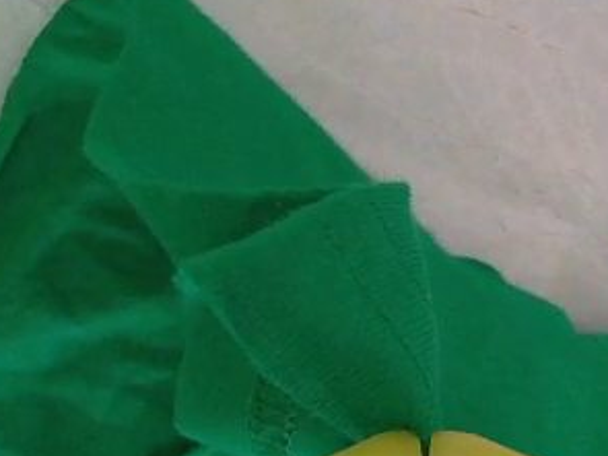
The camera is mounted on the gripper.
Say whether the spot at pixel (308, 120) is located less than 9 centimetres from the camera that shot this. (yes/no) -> No.
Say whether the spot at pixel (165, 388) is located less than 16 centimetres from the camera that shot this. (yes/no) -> No.
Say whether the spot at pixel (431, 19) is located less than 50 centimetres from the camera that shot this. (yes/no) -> Yes.
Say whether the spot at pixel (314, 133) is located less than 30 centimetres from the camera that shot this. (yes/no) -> Yes.
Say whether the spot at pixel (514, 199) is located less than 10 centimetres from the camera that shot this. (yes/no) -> No.
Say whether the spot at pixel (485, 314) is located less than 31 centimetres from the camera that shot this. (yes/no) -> Yes.
